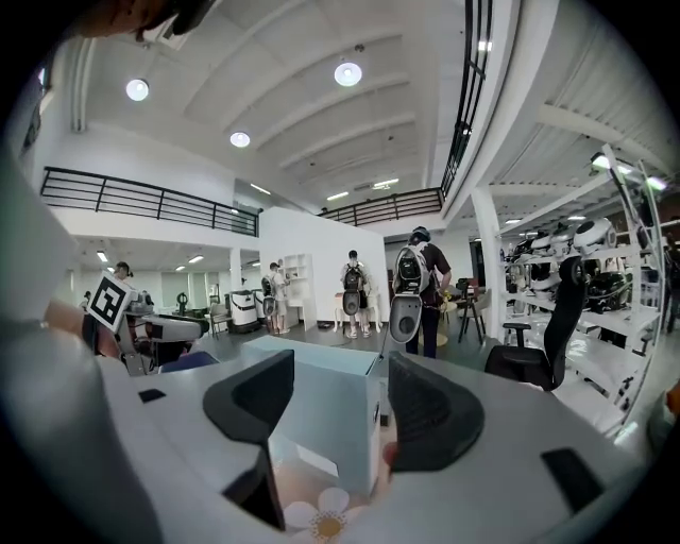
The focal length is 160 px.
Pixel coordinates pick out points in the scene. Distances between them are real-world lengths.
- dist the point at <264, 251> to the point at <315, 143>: 447 cm
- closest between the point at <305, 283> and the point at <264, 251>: the point at <305, 283>
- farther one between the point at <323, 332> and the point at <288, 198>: the point at <288, 198>
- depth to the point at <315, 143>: 507 cm
